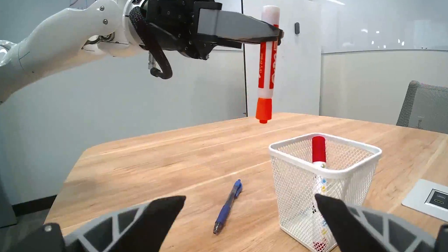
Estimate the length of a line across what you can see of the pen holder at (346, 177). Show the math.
Real size: about 13.5 cm
Edge pixels: (293, 237), (330, 135)
Size in the image = sqrt((330 - 293)^2 + (237 - 135)^2) = 109 px
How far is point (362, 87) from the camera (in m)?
2.482
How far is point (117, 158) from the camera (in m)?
0.543
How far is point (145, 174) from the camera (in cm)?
43.7
